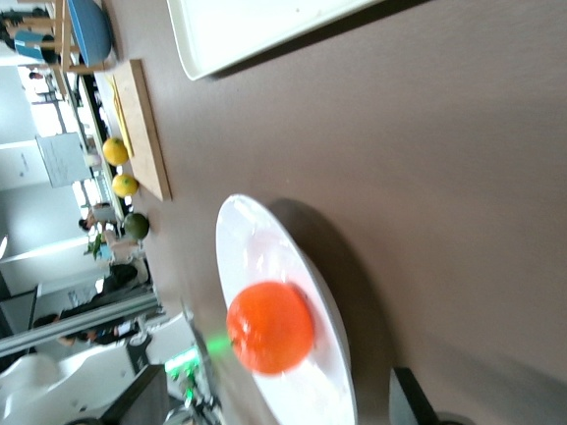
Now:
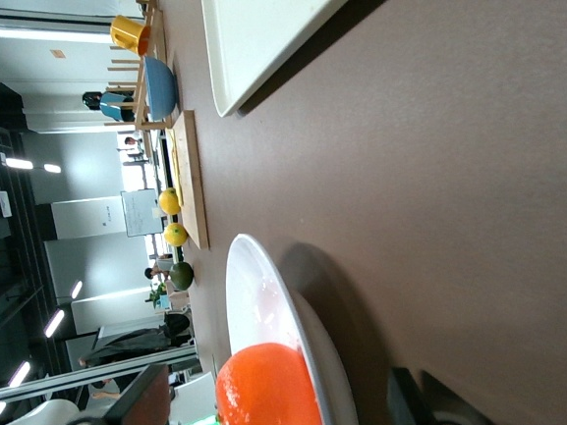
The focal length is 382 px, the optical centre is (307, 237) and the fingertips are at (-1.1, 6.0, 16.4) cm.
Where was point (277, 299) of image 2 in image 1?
[268, 246]
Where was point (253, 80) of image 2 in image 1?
[236, 59]
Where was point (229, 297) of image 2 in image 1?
[219, 247]
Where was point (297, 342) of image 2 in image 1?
[287, 277]
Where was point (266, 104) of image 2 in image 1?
[244, 76]
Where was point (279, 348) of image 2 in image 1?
[278, 284]
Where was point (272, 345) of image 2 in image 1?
[272, 282]
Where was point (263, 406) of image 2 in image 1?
[272, 328]
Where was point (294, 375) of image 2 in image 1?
[292, 303]
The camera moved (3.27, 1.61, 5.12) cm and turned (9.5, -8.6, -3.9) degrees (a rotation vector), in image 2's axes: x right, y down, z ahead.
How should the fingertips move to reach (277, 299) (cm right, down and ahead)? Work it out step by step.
Same point in image 1: (268, 246)
Lens distortion: small
Corrected for the turn = (268, 246) rotated by (-9.5, 8.6, 3.9) degrees = (323, 309)
Shift in x = 323 − 277 = 46 px
Pixels from centre = 323 − 307 = 16 px
Depth = (focal length × move right − pixels from centre × move ahead) ÷ shift = (382 × 3.27 − 16 × 5.12) ÷ 46 = (1249.14 − 81.92) ÷ 46 = 1167.22 ÷ 46 = 25.4 cm
Right of the camera = (x − centre x) × depth ÷ focal length = (277 − 307) × 25.4 ÷ 382 = -2.0 cm
Down from the camera = (y − centre y) × depth ÷ focal length = (299 − 237) × 25.4 ÷ 382 = 4.1 cm
Offset = (right, down, depth) − fingertips = (-2.0, 4.1, 25.4) − (-1.1, 6.0, 16.4) = (-0.9, -1.9, 9.0) cm
Between the fingers? no
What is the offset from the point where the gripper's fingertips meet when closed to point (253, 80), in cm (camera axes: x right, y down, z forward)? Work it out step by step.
Same point in image 1: (236, 59)
Lens distortion: small
Corrected for the turn = (236, 59) rotated by (-9.5, 8.6, 3.9) degrees = (306, 131)
Shift in x = 306 − 253 = 53 px
Pixels from centre = 306 − 307 = -1 px
Depth = (focal length × move right − pixels from centre × move ahead) ÷ shift = (382 × 3.27 − (-1) × 5.12) ÷ 53 = (1249.14 − (-5.12)) ÷ 53 = 1254.26 ÷ 53 = 23.7 cm
Right of the camera = (x − centre x) × depth ÷ focal length = (253 − 307) × 23.7 ÷ 382 = -3.4 cm
Down from the camera = (y − centre y) × depth ÷ focal length = (80 − 237) × 23.7 ÷ 382 = -9.7 cm
Offset = (right, down, depth) − fingertips = (-3.4, -9.7, 23.7) − (-1.1, 6.0, 16.4) = (-2.3, -15.7, 7.3) cm
Between the fingers? no
